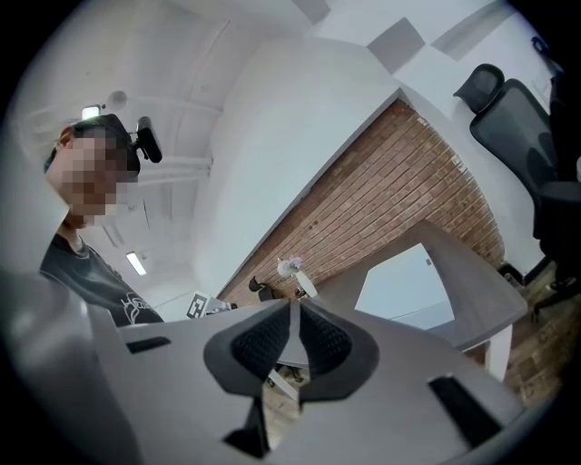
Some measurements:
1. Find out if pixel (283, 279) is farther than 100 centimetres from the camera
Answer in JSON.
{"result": true}
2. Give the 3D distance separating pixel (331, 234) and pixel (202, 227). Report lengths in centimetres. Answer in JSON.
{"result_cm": 247.3}
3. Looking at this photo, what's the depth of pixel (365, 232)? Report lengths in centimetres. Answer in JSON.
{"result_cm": 92.3}
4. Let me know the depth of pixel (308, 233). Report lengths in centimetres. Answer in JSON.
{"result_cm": 122.4}
